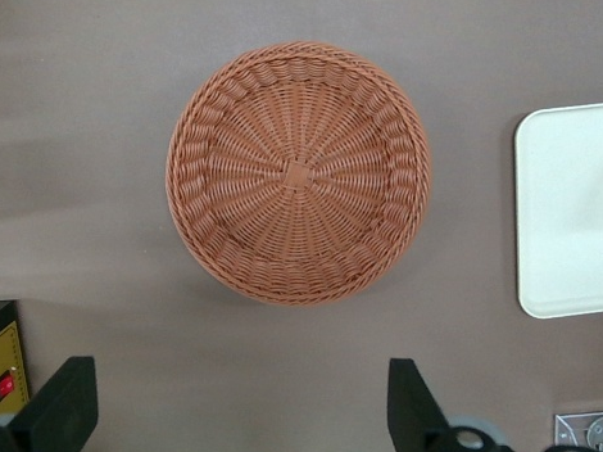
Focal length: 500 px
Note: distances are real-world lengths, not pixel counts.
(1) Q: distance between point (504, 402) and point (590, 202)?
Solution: 11 inches
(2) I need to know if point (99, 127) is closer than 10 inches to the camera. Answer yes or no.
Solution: No
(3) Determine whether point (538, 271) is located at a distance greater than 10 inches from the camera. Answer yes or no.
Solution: Yes
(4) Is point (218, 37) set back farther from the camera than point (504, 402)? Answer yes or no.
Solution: No
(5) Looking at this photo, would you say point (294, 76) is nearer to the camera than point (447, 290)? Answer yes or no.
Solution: Yes
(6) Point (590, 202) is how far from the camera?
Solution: 25 inches
